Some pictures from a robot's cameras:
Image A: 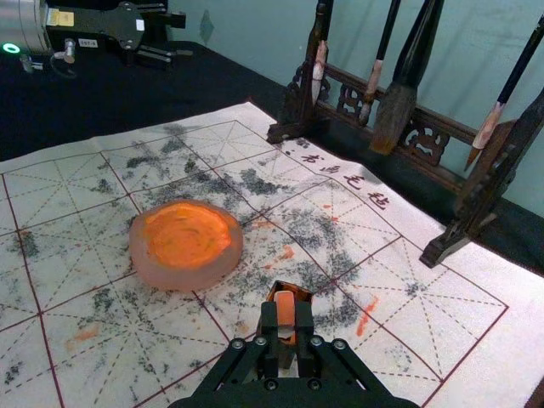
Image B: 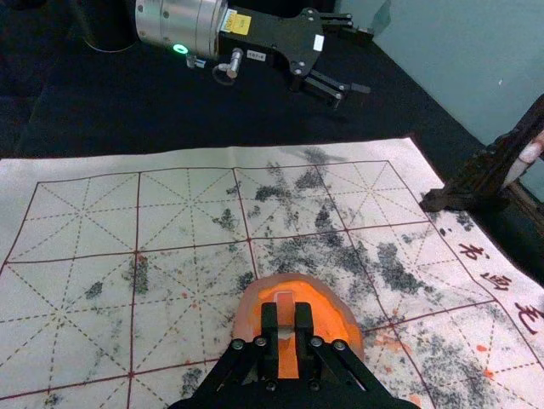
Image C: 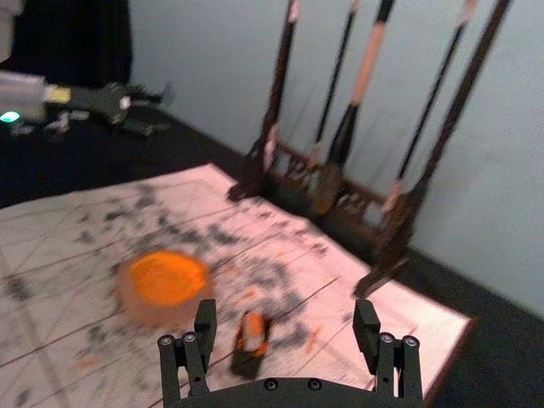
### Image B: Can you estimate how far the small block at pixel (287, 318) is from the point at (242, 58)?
256mm

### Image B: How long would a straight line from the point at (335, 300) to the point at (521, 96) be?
373mm

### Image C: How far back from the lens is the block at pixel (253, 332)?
251mm

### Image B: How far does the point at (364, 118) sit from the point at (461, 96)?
159mm

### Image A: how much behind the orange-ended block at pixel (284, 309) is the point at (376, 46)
314mm

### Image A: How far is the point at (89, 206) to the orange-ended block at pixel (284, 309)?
258mm

